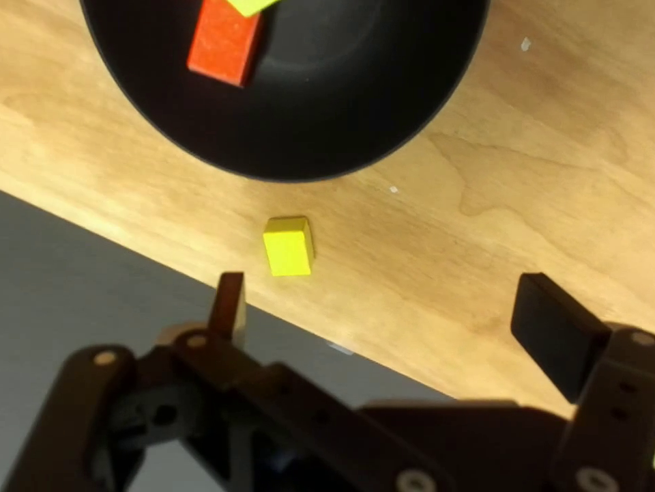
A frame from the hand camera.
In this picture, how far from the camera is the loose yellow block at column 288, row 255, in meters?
about 0.338 meters

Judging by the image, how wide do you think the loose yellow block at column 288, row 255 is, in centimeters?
about 3.3 centimeters

